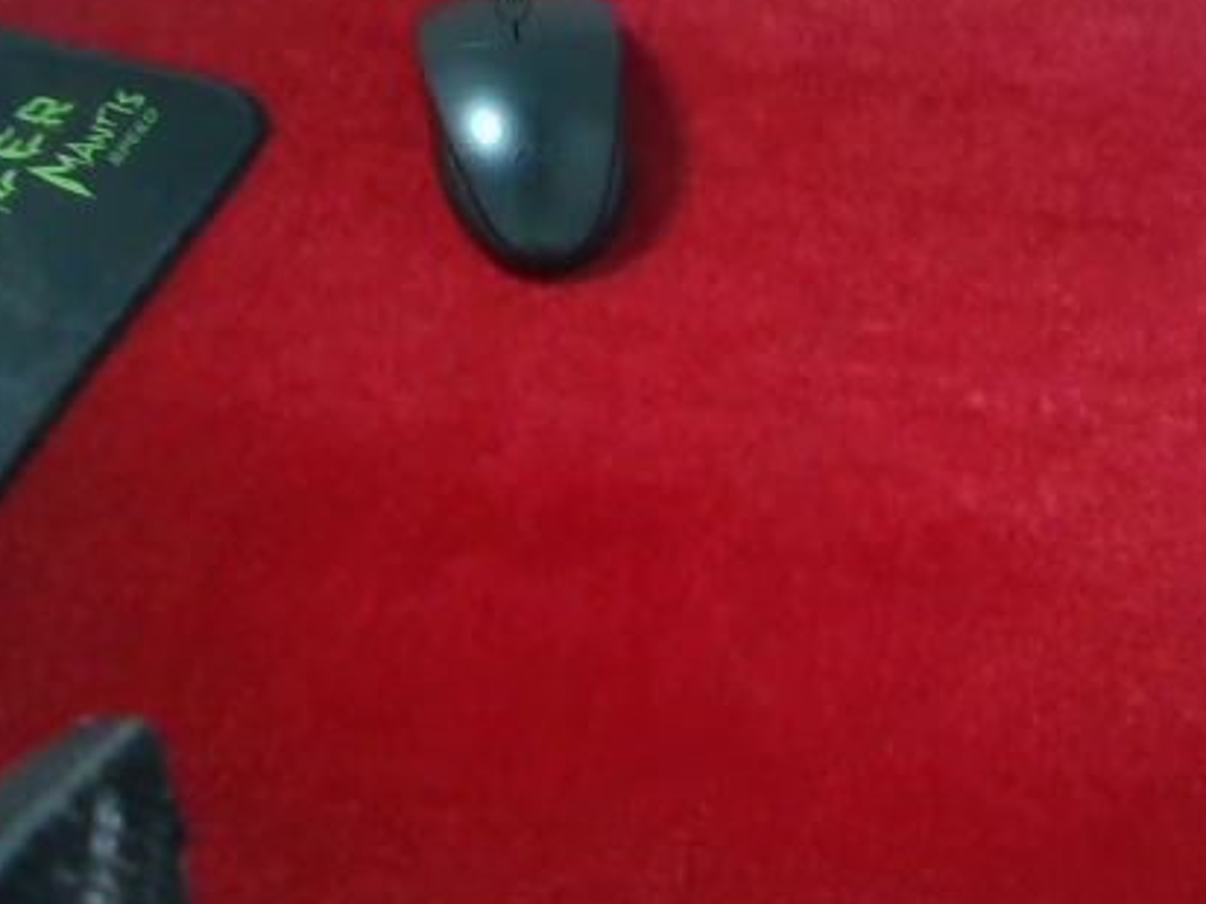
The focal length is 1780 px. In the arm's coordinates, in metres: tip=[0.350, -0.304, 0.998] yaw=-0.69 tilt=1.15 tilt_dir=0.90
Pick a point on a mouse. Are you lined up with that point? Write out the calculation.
Mouse: at (522, 57)
Where the gripper would land if lowered vertically: below the picture
Gap right in the picture ≈ -0.076 m
Gap up in the picture ≈ 0.337 m
Picture right, in the arm's axes = (cos(yaw), sin(yaw)) = (cos(-0.69), sin(-0.69)) = (0.771, -0.637)
Picture up, in the arm's axes = (-sin(yaw), cos(yaw)) = (0.637, 0.771)
Move = gap right × picture right + gap up × picture up = -0.076 × (0.771, -0.637) + 0.337 × (0.637, 0.771) = (0.156, 0.308) m
Target = tip + move = (0.350, -0.304) + (0.156, 0.308) = (0.506, 0.004) m
Length of the move = √(0.156² + 0.308²) = 0.345 m
Lined up (within 0.02 m)? 0.345 ≥ 0.02, so no
